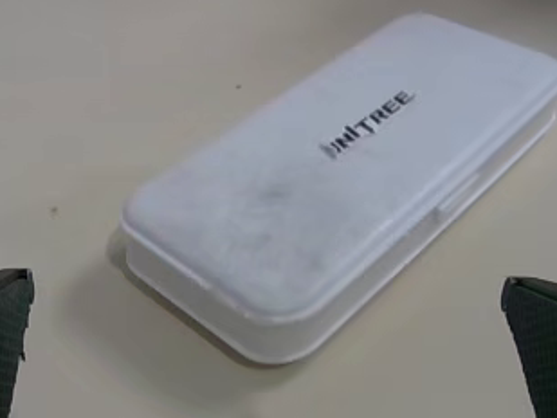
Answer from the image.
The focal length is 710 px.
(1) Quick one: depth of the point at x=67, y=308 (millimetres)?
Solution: About 211 millimetres.
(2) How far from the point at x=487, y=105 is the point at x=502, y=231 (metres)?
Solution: Close to 0.04 metres.
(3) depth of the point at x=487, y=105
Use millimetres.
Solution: Depth: 234 millimetres.
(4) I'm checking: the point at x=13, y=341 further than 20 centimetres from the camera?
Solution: no
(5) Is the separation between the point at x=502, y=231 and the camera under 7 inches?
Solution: no
